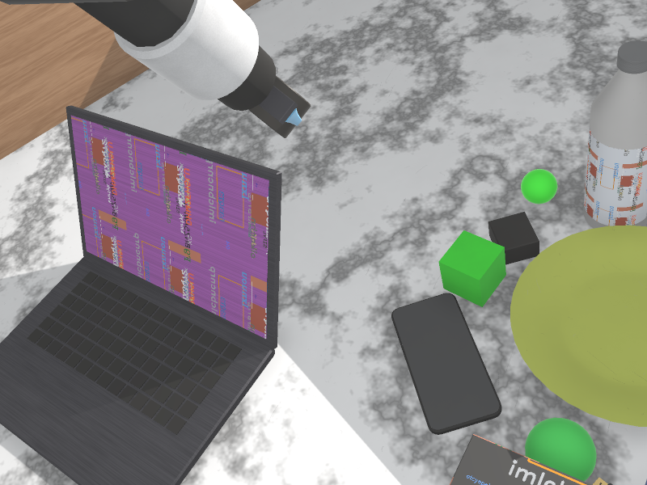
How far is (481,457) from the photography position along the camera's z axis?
1.741ft

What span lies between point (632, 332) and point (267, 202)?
373 mm

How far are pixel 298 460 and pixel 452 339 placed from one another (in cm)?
19.4

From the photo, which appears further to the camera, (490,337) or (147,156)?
(147,156)

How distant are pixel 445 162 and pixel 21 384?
1.886ft

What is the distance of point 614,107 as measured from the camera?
613 mm

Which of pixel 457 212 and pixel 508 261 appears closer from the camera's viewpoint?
pixel 508 261

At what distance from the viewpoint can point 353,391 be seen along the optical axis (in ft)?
2.231

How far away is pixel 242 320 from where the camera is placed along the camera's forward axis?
736 mm

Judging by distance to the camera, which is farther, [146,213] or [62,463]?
[146,213]

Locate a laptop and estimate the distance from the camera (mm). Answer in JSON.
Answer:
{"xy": [148, 309], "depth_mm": 801}

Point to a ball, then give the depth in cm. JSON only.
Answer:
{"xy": [562, 447], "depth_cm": 54.1}

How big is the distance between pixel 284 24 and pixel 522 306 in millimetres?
708

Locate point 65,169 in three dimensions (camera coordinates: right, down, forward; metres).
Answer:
(-0.400, -0.114, 1.044)

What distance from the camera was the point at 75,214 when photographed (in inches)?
38.10

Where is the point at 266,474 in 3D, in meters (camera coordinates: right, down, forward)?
(-0.055, 0.223, 0.646)

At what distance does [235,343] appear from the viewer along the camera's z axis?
739 millimetres

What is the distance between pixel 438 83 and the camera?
95.8 cm

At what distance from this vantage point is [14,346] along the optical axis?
81.6cm
